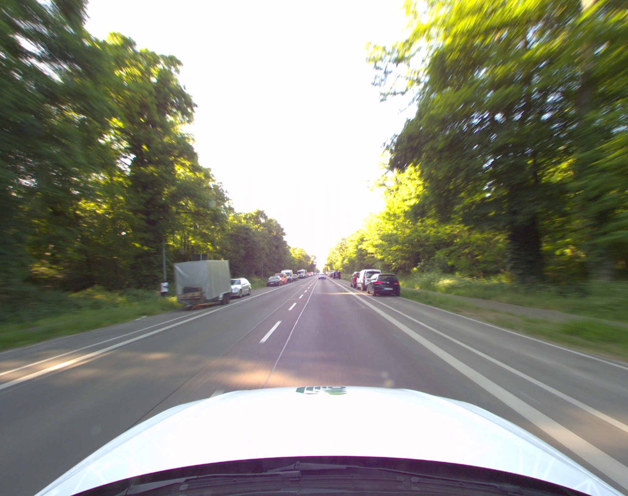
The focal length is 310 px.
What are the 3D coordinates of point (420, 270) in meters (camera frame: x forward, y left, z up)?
(33.96, -12.03, -2.58)

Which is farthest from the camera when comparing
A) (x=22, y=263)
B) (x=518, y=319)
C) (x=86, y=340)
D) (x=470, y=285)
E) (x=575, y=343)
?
(x=470, y=285)

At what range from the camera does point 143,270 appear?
23630 mm

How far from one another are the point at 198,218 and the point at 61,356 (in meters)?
20.7

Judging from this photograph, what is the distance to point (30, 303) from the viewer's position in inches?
555

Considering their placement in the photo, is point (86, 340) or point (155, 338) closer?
point (155, 338)

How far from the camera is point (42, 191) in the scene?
1393 centimetres

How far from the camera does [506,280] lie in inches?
718

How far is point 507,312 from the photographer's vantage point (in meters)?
11.0

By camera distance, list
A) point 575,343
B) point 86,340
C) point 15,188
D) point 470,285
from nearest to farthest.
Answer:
point 575,343 → point 86,340 → point 15,188 → point 470,285

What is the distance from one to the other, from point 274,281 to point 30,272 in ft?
96.3

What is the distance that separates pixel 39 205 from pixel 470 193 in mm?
20064

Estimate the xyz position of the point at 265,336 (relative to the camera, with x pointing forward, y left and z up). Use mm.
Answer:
(7266, 1163, -2125)

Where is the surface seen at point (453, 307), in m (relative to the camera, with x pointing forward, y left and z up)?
(12.40, -5.77, -2.46)

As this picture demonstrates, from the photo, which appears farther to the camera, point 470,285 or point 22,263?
point 470,285

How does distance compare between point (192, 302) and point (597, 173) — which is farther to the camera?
point (192, 302)

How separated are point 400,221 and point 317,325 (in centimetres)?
3191

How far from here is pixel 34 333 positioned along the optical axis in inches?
346

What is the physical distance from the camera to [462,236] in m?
24.2

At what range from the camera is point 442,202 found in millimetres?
15540

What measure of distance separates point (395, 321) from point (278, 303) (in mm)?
7815

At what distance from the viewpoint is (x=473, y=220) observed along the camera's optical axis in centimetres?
1541

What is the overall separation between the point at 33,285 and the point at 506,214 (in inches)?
1035
